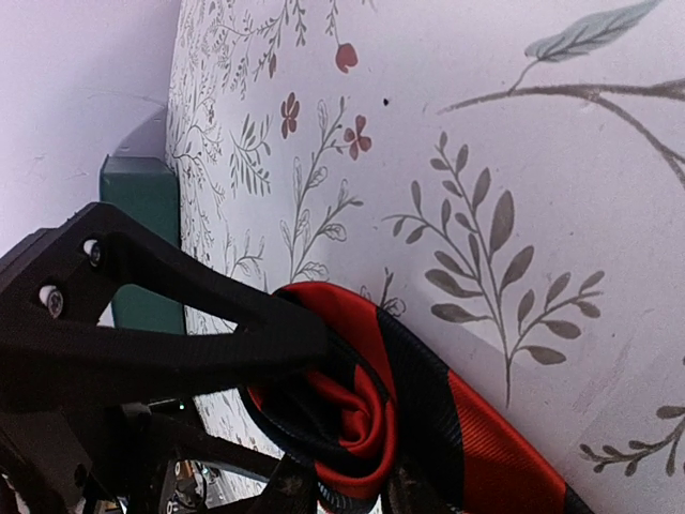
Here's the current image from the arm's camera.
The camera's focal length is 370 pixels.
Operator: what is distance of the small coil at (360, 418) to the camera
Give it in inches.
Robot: 3 in.
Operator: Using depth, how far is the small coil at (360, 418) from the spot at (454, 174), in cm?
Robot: 6 cm.
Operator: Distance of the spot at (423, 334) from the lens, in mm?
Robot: 84 mm.
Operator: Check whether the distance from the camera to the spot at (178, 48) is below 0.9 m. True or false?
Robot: True.
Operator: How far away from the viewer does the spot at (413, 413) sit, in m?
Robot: 0.07 m.
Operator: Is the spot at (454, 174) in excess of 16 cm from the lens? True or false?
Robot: False.
